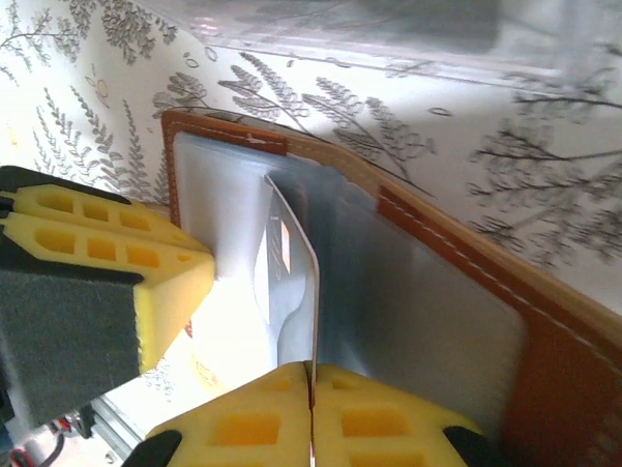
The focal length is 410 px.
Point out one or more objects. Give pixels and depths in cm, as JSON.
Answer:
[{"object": "credit card", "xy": [288, 255], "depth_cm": 10.8}]

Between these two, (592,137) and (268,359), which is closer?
(592,137)

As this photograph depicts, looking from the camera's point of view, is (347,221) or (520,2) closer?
(520,2)

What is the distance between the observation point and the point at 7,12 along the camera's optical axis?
0.645ft

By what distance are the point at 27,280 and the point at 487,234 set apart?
0.354ft

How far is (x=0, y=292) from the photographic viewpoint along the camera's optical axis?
9.1 cm

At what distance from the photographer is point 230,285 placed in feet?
0.478

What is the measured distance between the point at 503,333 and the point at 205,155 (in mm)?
100

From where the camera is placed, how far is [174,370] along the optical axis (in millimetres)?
223

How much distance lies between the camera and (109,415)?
33.2cm

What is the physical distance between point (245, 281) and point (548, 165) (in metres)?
0.094

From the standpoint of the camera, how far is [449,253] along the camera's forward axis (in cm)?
8.2

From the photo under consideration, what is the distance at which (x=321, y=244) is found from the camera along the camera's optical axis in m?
0.104

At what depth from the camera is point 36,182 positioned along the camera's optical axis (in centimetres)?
12.5

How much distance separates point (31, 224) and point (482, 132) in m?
0.116

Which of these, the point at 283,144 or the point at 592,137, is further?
the point at 283,144

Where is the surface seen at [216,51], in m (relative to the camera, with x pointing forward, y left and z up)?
(0.124, 0.029, 0.057)

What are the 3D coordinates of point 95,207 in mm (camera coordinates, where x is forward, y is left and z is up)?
(132, 71, 9)
